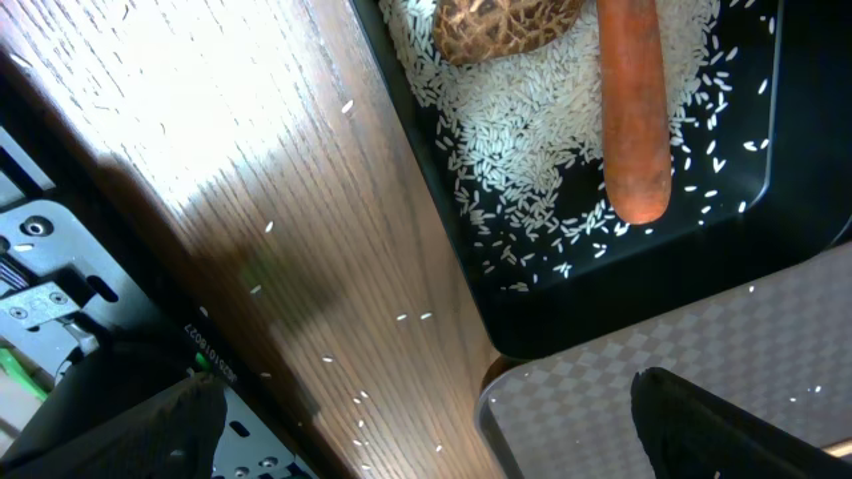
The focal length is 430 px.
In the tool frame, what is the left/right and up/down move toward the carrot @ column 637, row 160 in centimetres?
Right: 9.1 cm, up: 2.1 cm
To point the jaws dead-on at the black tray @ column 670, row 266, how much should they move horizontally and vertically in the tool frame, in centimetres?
Right: 13.7 cm, down: 4.9 cm
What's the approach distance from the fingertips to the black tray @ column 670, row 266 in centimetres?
Around 14.2 cm
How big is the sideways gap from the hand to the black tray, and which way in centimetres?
Right: 13.7 cm
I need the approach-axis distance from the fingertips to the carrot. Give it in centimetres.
Around 11.4 cm
